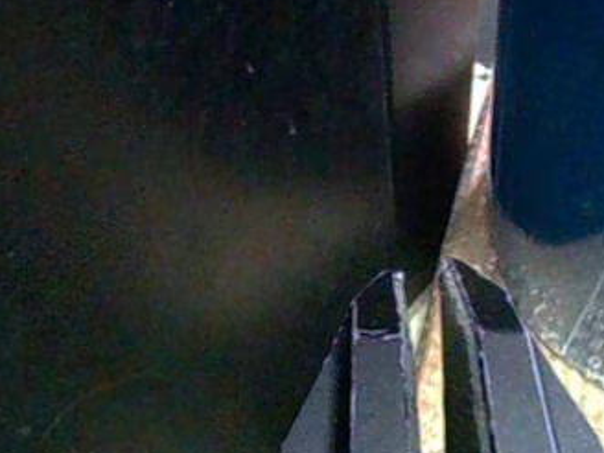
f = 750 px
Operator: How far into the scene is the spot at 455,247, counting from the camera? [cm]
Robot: 45.8 cm.
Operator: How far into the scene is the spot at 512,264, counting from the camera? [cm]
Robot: 39.6 cm.
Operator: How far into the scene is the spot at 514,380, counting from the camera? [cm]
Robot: 7.9 cm.
